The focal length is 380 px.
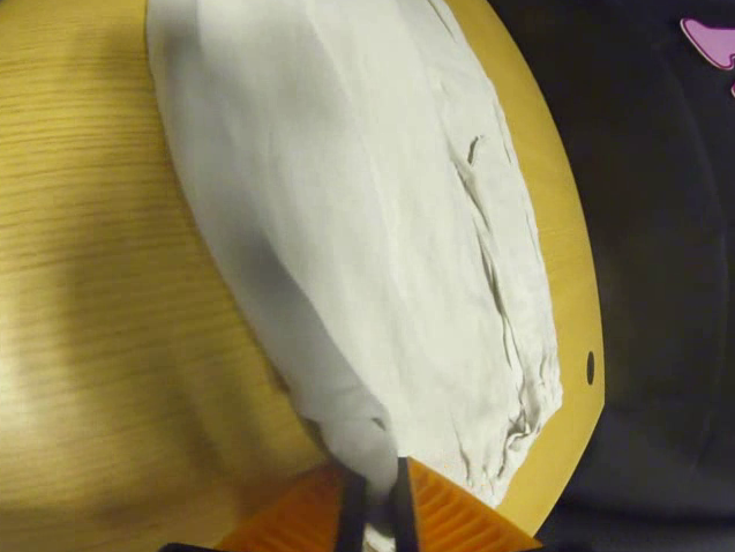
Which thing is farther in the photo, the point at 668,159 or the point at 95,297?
the point at 668,159

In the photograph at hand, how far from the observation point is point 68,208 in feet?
0.280

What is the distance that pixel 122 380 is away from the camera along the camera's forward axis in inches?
3.61

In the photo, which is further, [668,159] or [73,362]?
[668,159]

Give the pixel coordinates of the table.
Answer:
(35, 281)

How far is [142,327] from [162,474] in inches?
2.22

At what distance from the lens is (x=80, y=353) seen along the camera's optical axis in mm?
84

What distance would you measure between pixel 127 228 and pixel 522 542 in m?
0.155

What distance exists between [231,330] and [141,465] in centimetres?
6.3

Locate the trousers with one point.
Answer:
(346, 165)

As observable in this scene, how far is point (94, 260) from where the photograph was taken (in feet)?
0.299

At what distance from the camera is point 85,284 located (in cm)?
8.8

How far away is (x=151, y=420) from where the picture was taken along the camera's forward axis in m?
0.095

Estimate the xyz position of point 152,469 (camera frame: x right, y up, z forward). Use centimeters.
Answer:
(-7.1, -7.0, 9.0)

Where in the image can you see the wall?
[694,258]

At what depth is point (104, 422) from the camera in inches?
3.30

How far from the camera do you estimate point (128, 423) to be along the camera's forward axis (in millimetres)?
89

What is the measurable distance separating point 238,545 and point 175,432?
1.96 inches

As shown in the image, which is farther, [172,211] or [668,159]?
[668,159]

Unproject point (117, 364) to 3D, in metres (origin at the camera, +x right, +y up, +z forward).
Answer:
(-0.077, -0.029, 0.092)
